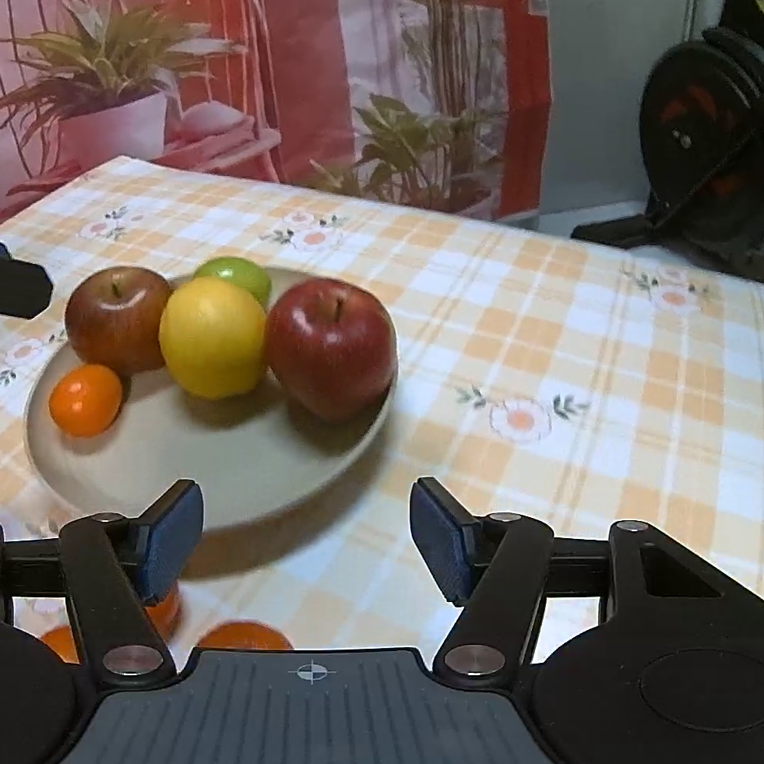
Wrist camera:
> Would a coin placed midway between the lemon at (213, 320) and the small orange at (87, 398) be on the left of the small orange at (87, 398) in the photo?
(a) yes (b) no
b
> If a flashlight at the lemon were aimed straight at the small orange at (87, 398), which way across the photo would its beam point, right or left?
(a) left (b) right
a
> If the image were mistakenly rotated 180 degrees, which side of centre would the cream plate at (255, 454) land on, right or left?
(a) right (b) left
a
